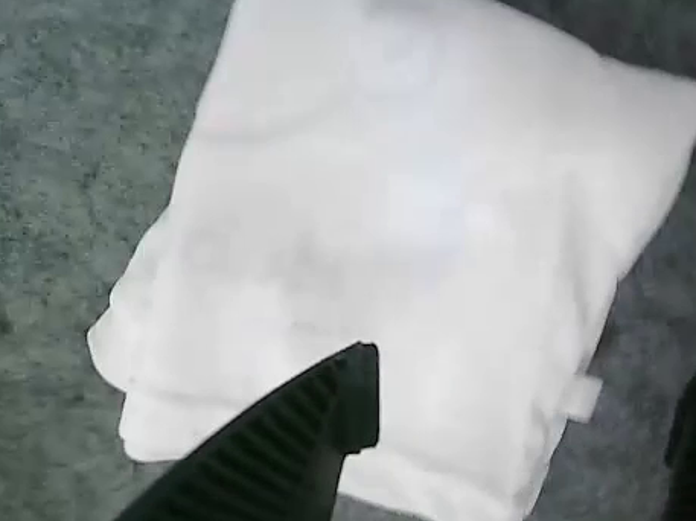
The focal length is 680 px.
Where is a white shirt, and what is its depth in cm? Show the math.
Position in the image: (413, 221)
Endpoints: (177, 169), (599, 339)
Span in the image = √((599 − 177)² + (339 − 169)²) = 455 px
Actual span ≈ 15.6 cm
Depth = focal length × actual span / span in the image = 680 × 15.6 / 455 = 23.3 cm
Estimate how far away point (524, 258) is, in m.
0.233
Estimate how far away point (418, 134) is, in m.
0.225
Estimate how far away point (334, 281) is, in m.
0.239
